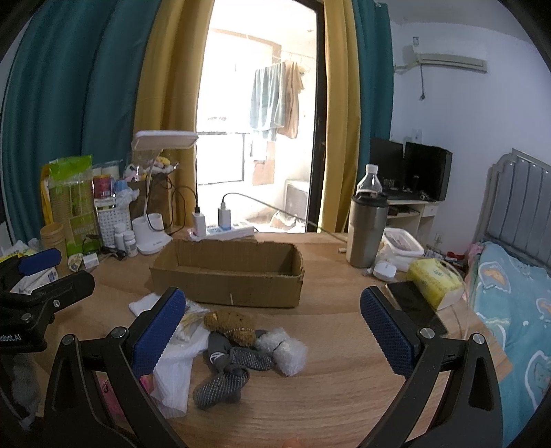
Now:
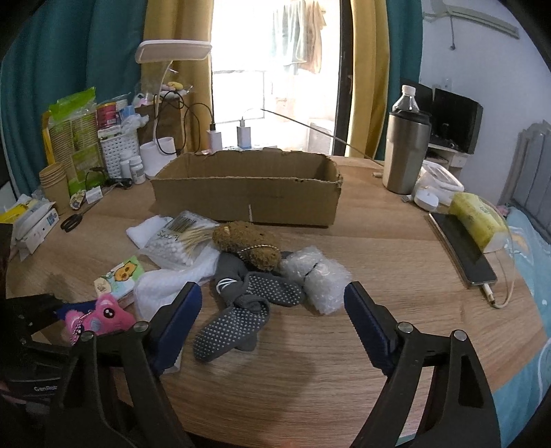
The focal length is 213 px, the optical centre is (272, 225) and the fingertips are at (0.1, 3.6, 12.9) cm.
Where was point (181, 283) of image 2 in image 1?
[185, 355]
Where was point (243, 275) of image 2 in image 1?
[228, 349]
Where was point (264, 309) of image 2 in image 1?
[245, 373]
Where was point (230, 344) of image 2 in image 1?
[222, 397]
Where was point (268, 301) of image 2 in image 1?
[247, 367]
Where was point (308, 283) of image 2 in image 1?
[276, 355]
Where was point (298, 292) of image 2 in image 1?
[269, 361]
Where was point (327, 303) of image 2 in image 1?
[290, 368]
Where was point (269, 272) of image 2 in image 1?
[248, 347]
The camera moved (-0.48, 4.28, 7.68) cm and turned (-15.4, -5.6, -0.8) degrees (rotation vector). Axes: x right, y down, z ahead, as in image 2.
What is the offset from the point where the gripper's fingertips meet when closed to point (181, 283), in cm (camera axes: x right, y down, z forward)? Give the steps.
In image 1: (185, 355)
Lens distortion: too large to triangulate
Depth by eye: about 17.1 cm
Right of the camera: about -8.0 cm
Down from the camera: about 5.1 cm
Offset = (right, down, depth) - fingertips = (-8.0, 5.1, 17.1) - (0.1, 3.6, 12.9) = (-8.1, 1.5, 4.2) cm
Is that point where the fingertips would close? no
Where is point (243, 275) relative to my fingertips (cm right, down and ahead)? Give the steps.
In image 1: (228, 349)
Lens distortion: too large to triangulate
Depth by eye: about 20.1 cm
Right of the camera = (x - centre x) * depth / focal length = (243 - 272) * 20.1 / 213 = -2.7 cm
Down from the camera = (y - centre y) * depth / focal length = (275 - 225) * 20.1 / 213 = 4.7 cm
Offset = (right, down, depth) - fingertips = (-2.7, 4.7, 20.1) - (0.1, 3.6, 12.9) = (-2.8, 1.1, 7.2) cm
Is that point where the fingertips would close? no
